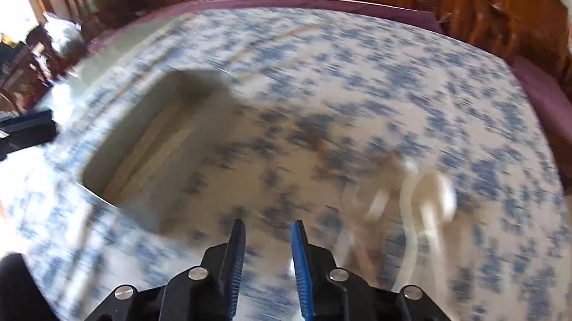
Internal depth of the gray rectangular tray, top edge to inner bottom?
53 millimetres
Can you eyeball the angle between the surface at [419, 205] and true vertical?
67°
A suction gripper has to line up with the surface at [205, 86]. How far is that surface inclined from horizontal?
83°
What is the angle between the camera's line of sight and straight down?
38°
